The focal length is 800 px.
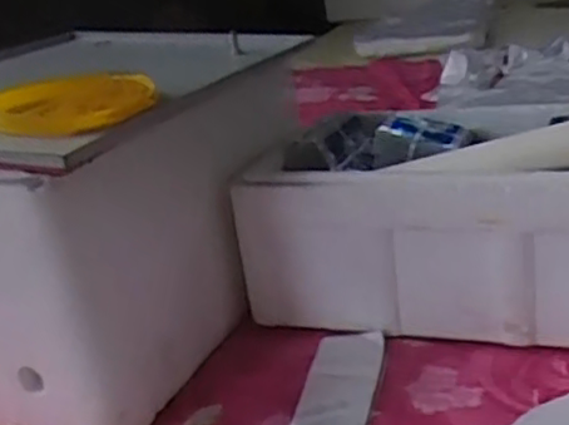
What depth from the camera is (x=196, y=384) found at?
69.0 cm

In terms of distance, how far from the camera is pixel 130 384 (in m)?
0.620

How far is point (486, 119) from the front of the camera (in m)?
0.838

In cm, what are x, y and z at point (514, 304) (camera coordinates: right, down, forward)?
(19.1, 7.6, 65.3)

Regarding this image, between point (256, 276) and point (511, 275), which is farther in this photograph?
point (256, 276)

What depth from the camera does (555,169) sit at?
2.042 ft

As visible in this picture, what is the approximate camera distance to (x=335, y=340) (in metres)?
0.718

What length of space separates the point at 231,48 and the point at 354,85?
91.7 centimetres

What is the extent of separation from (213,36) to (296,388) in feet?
1.249

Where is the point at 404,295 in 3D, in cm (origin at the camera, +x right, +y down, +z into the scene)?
(10.3, 7.1, 68.3)

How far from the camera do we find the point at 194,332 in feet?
2.309

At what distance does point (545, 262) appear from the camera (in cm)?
62.8

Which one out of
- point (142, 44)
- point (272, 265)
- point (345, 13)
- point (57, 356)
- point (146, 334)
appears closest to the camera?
point (57, 356)

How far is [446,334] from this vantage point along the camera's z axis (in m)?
0.693

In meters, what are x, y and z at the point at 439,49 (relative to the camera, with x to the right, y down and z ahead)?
(0.375, -0.395, 1.919)

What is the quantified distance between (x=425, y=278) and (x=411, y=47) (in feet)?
4.471

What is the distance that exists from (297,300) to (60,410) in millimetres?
225

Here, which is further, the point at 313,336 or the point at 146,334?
the point at 313,336

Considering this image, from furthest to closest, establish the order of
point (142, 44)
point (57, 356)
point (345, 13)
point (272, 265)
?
1. point (345, 13)
2. point (142, 44)
3. point (272, 265)
4. point (57, 356)

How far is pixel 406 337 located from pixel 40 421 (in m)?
0.312

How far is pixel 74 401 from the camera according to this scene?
0.597 m

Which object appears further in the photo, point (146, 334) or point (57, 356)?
point (146, 334)

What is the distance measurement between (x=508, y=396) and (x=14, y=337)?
0.377m
